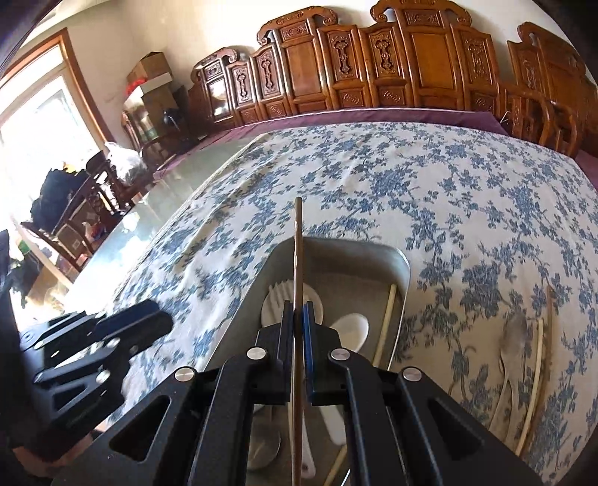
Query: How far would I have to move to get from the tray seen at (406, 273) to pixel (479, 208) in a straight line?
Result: Roughly 18.4 centimetres.
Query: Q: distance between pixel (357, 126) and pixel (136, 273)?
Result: Roughly 60.3 centimetres.
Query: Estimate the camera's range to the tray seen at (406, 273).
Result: Somewhere near 16.4 centimetres.
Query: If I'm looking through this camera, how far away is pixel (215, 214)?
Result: About 38.8 centimetres.
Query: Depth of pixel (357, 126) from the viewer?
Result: Looks like 50.7 centimetres.
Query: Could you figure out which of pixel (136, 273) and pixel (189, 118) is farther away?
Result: Pixel (189, 118) lies farther out.
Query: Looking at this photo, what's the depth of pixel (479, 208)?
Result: The depth is 22.9 centimetres.
